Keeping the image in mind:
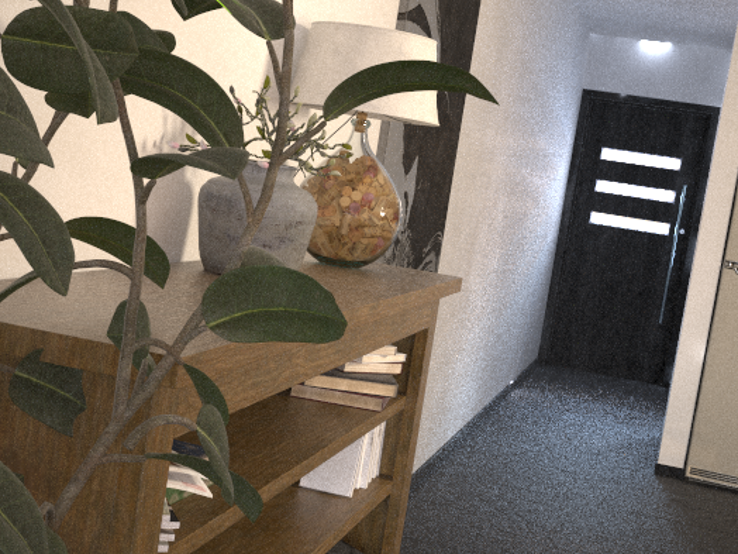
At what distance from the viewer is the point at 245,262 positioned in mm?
1401

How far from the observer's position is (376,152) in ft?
13.4

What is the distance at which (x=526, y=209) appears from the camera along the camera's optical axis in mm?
8027

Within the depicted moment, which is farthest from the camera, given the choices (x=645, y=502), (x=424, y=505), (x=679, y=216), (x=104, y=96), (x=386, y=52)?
(x=679, y=216)

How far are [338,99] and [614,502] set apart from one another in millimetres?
4973

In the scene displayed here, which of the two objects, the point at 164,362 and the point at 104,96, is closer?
the point at 104,96

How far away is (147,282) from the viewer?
2185 mm

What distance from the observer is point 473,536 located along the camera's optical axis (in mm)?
5080

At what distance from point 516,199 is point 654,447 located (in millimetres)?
1720

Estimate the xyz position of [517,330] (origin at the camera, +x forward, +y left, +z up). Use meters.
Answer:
(8.72, -1.04, -0.37)

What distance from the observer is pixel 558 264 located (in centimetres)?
1032

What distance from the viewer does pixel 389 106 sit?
9.62 feet

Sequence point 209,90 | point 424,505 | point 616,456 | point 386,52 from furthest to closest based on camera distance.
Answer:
point 616,456
point 424,505
point 386,52
point 209,90

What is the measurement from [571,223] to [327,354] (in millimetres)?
8197

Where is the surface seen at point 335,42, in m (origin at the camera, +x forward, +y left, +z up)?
(2.96, 0.08, 0.55)

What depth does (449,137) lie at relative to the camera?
5.08m

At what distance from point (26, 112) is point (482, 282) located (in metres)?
6.01

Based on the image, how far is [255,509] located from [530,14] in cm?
576

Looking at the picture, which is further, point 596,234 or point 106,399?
point 596,234

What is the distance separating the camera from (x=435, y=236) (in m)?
5.14

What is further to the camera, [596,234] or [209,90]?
[596,234]

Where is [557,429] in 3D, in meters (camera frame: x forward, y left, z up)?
(7.65, -1.16, -0.94)

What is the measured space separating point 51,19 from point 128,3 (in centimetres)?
120
